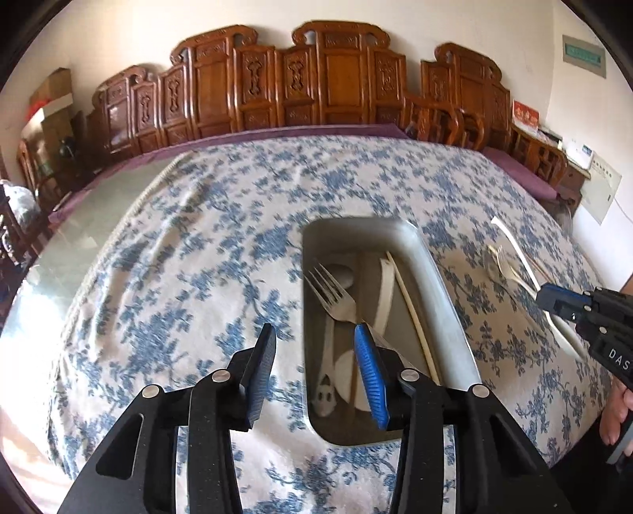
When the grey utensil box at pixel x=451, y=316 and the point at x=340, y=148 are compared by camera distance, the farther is the point at x=340, y=148.
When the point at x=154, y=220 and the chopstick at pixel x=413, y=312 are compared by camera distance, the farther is the point at x=154, y=220.
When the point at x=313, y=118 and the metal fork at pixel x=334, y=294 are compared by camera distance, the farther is the point at x=313, y=118.
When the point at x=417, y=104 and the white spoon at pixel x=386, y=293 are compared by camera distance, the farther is the point at x=417, y=104.
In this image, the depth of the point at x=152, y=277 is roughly 269 mm.
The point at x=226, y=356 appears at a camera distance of 204 mm.
